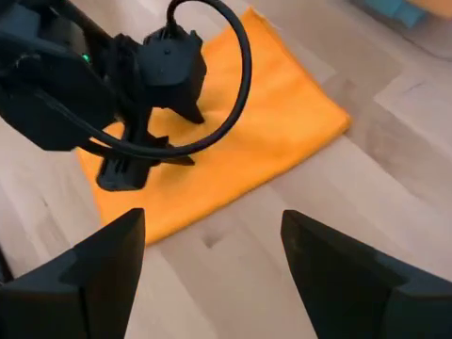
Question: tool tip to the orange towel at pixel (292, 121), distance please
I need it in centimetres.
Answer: From the end effector fingertips to the orange towel at pixel (292, 121) it is 25.7 centimetres.

